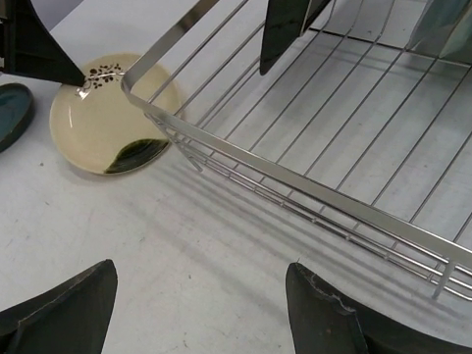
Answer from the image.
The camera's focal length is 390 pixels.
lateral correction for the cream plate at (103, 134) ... Left
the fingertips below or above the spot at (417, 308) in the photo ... Above
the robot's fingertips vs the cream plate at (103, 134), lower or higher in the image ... Lower
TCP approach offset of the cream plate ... 0.28 metres
